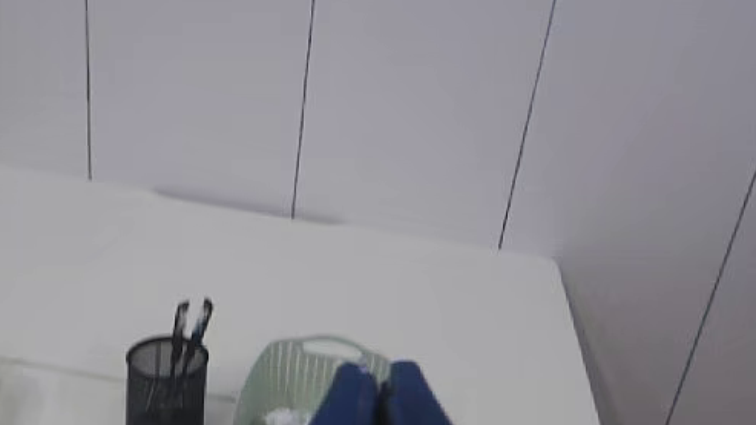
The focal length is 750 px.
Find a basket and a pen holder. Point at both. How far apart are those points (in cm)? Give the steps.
Basket: pixel (292, 375), depth ≈ 86.7 cm
Pen holder: pixel (166, 402), depth ≈ 75.8 cm
Gap across the image ≈ 11.3 cm
Depth gap = 86.7 - 75.8 = 10.9 cm
Distance = √(gap across the image² + depth gap²) = √(11.3² + 10.9²) = 15.7 cm
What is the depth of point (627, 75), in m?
1.215
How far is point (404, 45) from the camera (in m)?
1.241
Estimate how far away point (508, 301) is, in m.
1.217
